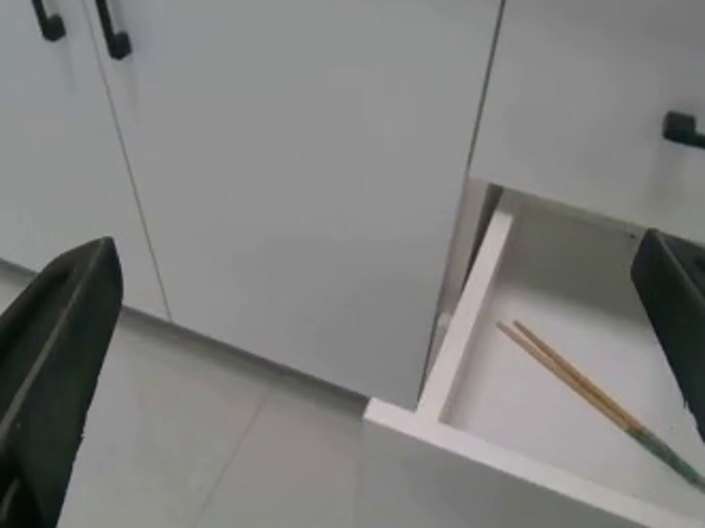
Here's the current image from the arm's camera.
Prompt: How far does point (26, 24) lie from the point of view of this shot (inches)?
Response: Somewhere near 26.2 in.

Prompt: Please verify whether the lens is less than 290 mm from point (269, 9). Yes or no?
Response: no

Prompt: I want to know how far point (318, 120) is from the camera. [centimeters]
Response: Looks like 62.0 cm.

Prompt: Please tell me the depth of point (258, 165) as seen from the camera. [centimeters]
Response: The depth is 68.8 cm.

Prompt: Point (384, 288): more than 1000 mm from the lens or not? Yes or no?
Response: no

